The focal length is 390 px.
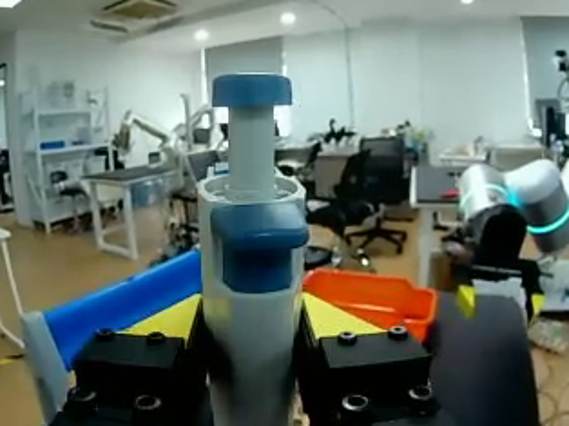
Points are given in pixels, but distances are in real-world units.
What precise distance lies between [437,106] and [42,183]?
5186mm

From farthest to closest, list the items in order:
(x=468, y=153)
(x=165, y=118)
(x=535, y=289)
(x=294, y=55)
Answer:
1. (x=165, y=118)
2. (x=294, y=55)
3. (x=468, y=153)
4. (x=535, y=289)

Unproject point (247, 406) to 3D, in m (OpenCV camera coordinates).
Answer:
(-0.009, 0.054, 0.096)

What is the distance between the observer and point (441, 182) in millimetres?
2330

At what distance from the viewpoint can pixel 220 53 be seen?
19.615 feet

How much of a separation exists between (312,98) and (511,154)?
3.003 metres

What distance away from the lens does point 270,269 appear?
0.288 feet

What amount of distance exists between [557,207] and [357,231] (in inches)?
123.48

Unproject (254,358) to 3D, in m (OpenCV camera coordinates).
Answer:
(-0.007, 0.037, 0.094)

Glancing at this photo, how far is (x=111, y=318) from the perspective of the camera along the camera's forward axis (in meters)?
0.400

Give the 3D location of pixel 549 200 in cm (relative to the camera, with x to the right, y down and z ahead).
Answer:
(46.5, -0.3, 55.9)

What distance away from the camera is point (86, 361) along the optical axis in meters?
0.073

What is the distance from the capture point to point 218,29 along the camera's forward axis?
4884 mm

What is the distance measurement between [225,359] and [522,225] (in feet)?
1.713

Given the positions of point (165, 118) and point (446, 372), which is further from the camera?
point (165, 118)

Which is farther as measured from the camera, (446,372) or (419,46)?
(419,46)

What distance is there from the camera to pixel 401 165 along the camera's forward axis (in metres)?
3.442

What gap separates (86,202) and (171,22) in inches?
102.07

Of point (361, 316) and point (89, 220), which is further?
point (89, 220)

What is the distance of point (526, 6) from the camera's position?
11.979 ft

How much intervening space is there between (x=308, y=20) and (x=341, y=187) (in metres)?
2.999

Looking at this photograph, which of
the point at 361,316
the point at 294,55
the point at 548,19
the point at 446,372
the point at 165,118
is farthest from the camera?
the point at 165,118

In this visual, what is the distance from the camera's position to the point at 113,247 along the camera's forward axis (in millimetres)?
3368
